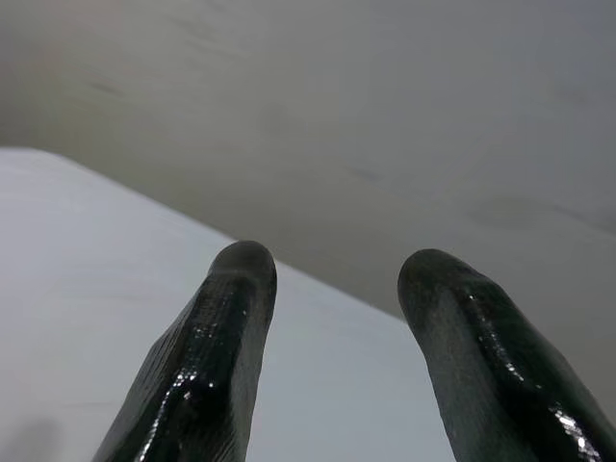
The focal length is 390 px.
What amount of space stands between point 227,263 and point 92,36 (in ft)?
3.258

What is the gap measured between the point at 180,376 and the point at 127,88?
928 millimetres

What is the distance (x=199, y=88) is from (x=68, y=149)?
392mm

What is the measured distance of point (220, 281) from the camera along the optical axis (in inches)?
2.85

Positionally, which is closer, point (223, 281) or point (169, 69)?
point (223, 281)

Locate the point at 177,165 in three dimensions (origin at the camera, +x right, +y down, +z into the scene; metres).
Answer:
(-0.285, -0.138, 0.835)

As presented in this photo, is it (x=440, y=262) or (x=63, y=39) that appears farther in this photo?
(x=63, y=39)

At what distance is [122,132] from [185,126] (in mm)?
158

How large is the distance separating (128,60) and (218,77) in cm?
21.2

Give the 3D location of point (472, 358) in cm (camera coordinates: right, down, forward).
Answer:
(2.7, 2.2, 6.5)

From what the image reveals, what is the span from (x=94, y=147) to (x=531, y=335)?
1013mm

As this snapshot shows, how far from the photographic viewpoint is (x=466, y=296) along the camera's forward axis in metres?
0.073

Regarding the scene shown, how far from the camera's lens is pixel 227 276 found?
75 mm

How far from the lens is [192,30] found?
78.8cm

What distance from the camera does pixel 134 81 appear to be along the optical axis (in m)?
0.832

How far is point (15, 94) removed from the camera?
99.1 cm

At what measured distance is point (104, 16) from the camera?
0.833m

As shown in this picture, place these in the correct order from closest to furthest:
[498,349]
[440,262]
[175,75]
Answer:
[498,349], [440,262], [175,75]

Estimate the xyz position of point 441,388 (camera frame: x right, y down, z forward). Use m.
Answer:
(0.026, 0.032, 0.078)

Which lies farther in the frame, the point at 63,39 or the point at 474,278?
the point at 63,39

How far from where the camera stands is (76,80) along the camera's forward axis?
88.8 centimetres

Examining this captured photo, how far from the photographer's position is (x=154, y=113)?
829 millimetres

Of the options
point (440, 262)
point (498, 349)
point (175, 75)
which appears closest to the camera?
point (498, 349)
